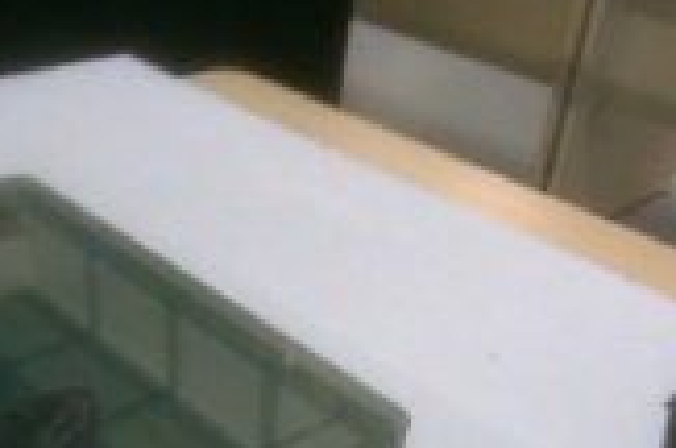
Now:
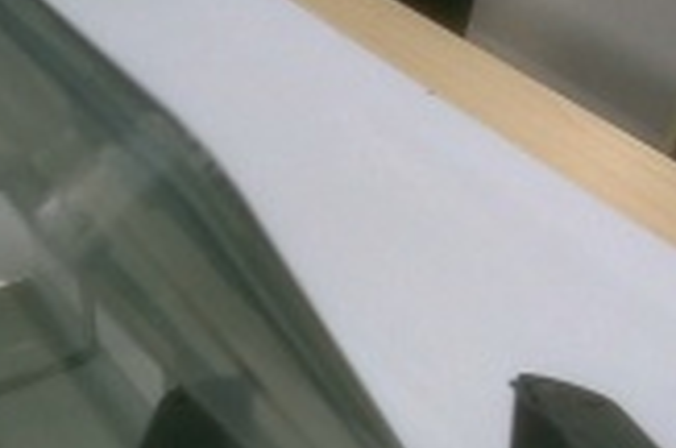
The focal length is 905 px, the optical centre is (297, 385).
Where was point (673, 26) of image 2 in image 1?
[517, 118]
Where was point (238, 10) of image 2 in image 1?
[159, 98]
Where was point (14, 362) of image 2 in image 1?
[41, 342]
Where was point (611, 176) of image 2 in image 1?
[475, 198]
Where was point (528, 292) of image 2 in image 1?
[422, 269]
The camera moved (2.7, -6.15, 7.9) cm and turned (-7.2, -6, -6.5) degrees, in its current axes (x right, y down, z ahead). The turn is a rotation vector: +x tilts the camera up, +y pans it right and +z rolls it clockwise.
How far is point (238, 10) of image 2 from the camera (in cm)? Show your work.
In image 1: (159, 98)
Lens distortion: small
Without the rotation = (159, 98) rotated by (7.2, 6, 6.5) degrees = (291, -39)
Shift in x = 291 - 238 = 53 px
Pixels from centre = 291 - 297 = -6 px
Depth = (focal length · move right - pixels from centre · move ahead) / shift = (905 · 2.7 - (-6) · 7.9) / 53 = (2443.5 - (-47.4)) / 53 = 2490.9 / 53 = 47.0 cm
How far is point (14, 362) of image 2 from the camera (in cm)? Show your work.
In image 1: (41, 342)
Lens distortion: small
Without the rotation = (41, 342) rotated by (7.2, 6, 6.5) degrees = (150, 206)
Shift in y = 206 - 362 = -156 px
Pixels from centre = 206 - 385 = -179 px
Depth = (focal length · move down - pixels from centre · move ahead) / shift = (905 · (-6.15) - (-179) · 7.9) / (-156) = (-5565.75 - (-1414.1)) / (-156) = -4151.65 / (-156) = 26.6 cm
